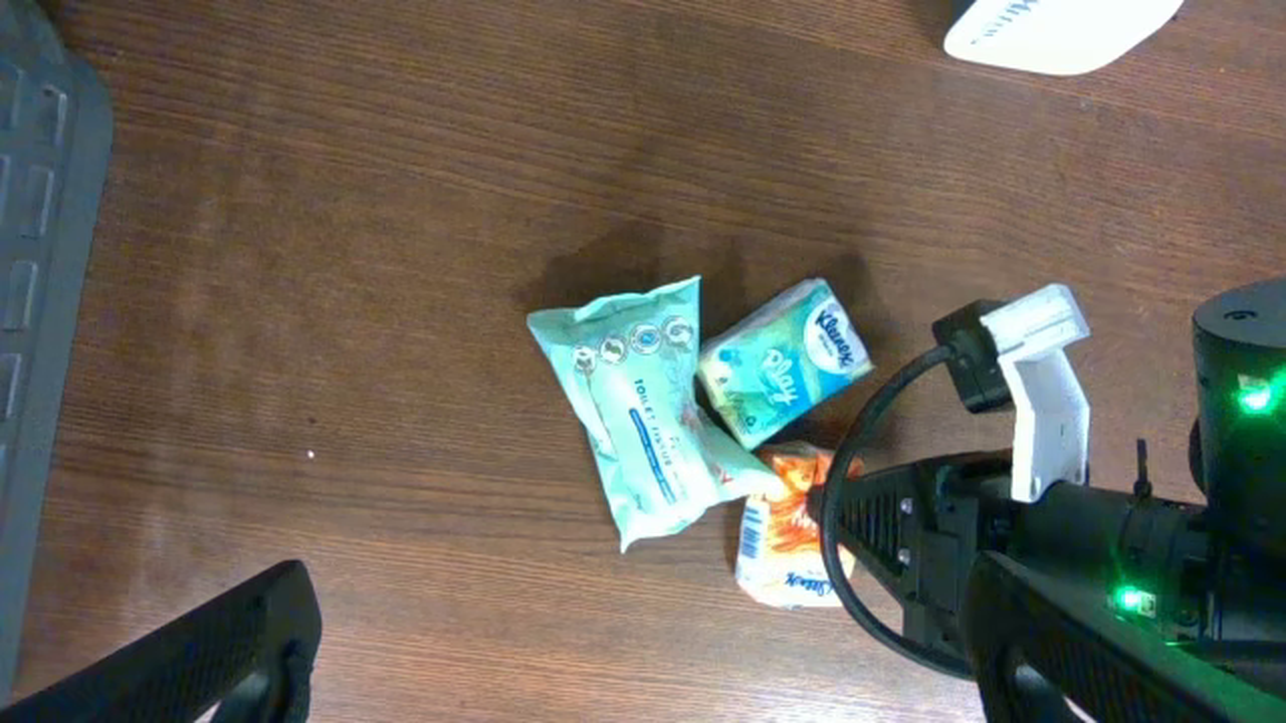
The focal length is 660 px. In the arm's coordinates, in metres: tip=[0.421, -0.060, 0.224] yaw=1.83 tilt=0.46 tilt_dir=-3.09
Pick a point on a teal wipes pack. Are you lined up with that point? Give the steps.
Teal wipes pack: pixel (617, 344)
Spot straight below the gripper: (596, 433)
Offset right in the image ≈ 0.010 m
Offset up in the image ≈ 0.040 m
Image right, in the arm's axes = (cos(yaw), sin(yaw)) = (cos(1.83), sin(1.83)) = (-0.256, 0.967)
Image up, in the arm's axes = (-sin(yaw), cos(yaw)) = (-0.967, -0.256)
Move = offset right × image right + offset up × image up = 0.010 × (-0.256, 0.967) + 0.040 × (-0.967, -0.256) = (-0.041, -0.001) m
Target = tip + move = (0.421, -0.060) + (-0.041, -0.001) = (0.380, -0.061) m
Distance to move = √((-0.041)² + (-0.001)²) = 0.041 m
Lined up (within 0.02 m)? 0.041 ≥ 0.02, so no
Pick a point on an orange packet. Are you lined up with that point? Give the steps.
Orange packet: pixel (784, 581)
Spot straight below the gripper: (596, 433)
Offset right in the image ≈ 0.093 m
Offset up in the image ≈ -0.073 m
Image right, in the arm's axes = (cos(yaw), sin(yaw)) = (cos(1.83), sin(1.83)) = (-0.256, 0.967)
Image up, in the arm's axes = (-sin(yaw), cos(yaw)) = (-0.967, -0.256)
Move = offset right × image right + offset up × image up = 0.093 × (-0.256, 0.967) + (-0.073) × (-0.967, -0.256) = (0.047, 0.109) m
Target = tip + move = (0.421, -0.060) + (0.047, 0.109) = (0.468, 0.049) m
Distance to move = √(0.047² + 0.109²) = 0.119 m
Lined up (within 0.02 m)? 0.119 ≥ 0.02, so no
